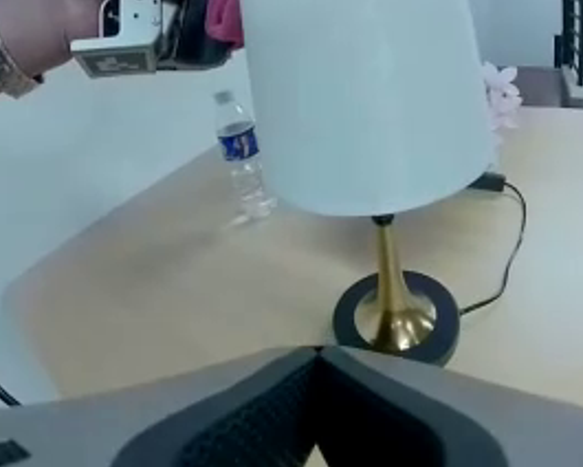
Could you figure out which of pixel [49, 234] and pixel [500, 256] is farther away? pixel [49, 234]
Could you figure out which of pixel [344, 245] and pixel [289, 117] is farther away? pixel [344, 245]
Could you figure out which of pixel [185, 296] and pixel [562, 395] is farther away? pixel [185, 296]
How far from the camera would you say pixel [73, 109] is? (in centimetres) approx. 65.7 cm
